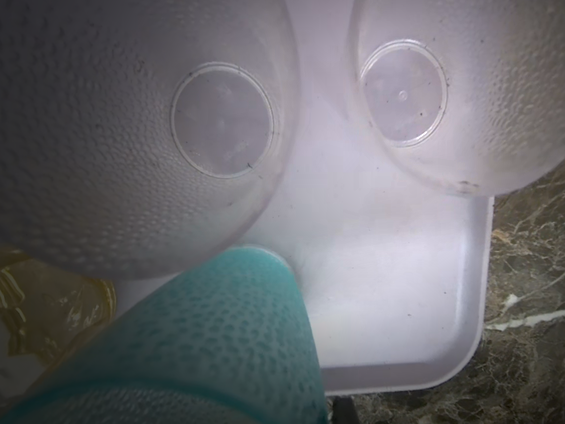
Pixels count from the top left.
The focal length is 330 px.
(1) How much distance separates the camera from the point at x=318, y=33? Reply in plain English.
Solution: Roughly 158 mm from the viewpoint.
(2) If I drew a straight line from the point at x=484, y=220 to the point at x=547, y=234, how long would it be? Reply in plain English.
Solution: The distance is about 48 mm.
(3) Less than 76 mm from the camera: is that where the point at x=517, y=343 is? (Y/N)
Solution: N
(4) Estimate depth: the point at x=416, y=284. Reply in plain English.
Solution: The depth is 173 mm.
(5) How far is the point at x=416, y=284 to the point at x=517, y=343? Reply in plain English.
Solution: They're about 77 mm apart.
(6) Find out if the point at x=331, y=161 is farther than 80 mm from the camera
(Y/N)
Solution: Y
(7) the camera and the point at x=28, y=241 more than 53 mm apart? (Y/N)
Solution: Y
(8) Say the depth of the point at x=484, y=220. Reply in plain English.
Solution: Maybe 157 mm.
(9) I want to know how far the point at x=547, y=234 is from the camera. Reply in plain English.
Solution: The point at x=547, y=234 sits about 168 mm away.
